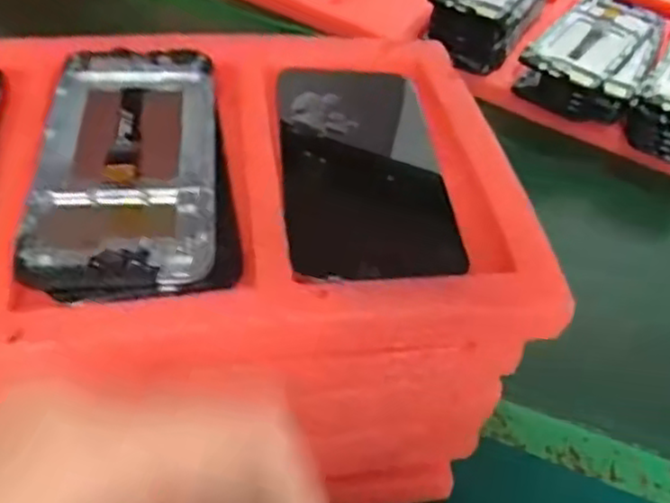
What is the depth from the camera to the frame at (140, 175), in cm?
31.7
